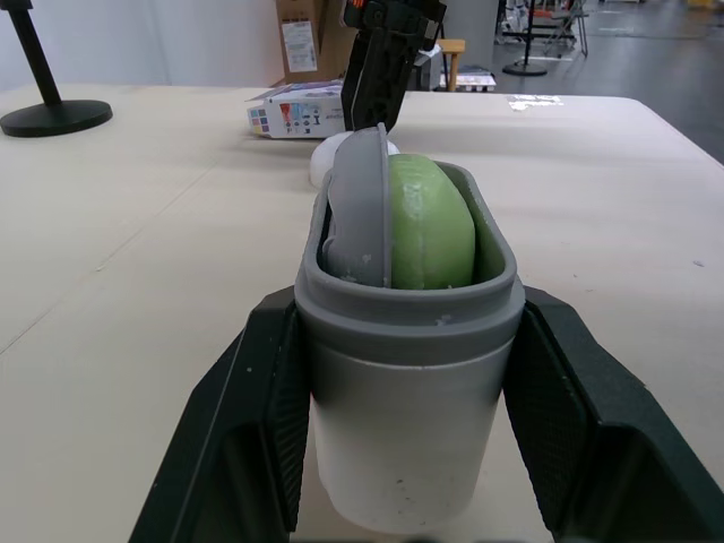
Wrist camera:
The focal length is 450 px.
1. Estimate, in the real 3D scene, the distance from the spot at pixel [23, 346] to the point near [407, 373]. [cm] Digits only.
20.2
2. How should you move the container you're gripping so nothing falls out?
Keep it upright and move it slowly, since its top is open.
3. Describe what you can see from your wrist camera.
Two black gripper fingers are holding a white container with a grey rim, and a green rounded object and a flat grey piece are sticking up inside it. Behind it is a pale tabletop with a printed box, a black round-based stand and part of another black robotic device. A cardboard box and a grey floor are visible further back.
